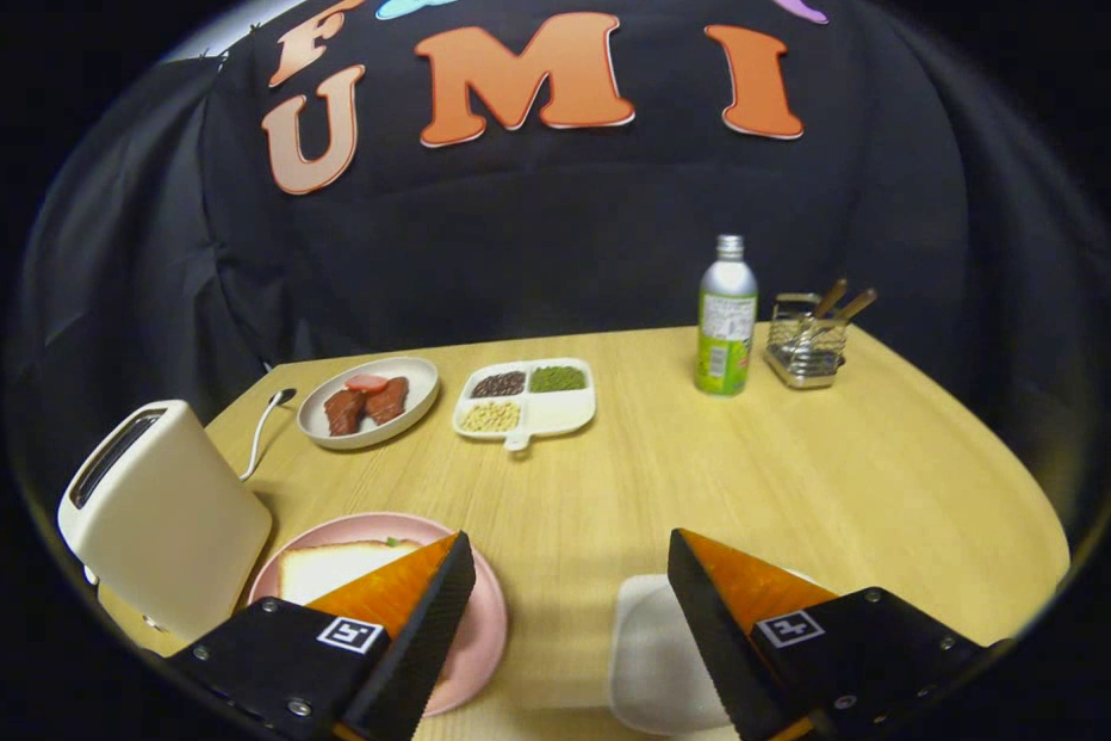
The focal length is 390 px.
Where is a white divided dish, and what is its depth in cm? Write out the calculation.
Pixel: (523, 397)
Opposite edges: (454, 412), (595, 399)
Span in pixels = √((595 − 454)² + (412 − 399)²) = 142 px
True span ≈ 17.2 cm
Distance from the camera = focal length × true span ÷ span in pixels = 390 × 17.2 ÷ 142 = 47.2 cm
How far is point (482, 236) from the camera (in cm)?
66.7
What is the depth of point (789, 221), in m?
0.575
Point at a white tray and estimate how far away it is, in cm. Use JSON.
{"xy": [650, 662], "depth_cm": 17.4}
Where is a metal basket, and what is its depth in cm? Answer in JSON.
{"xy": [806, 340], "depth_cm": 41.4}
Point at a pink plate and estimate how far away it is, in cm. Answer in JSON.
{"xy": [482, 640], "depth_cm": 19.1}
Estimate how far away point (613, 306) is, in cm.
71.8
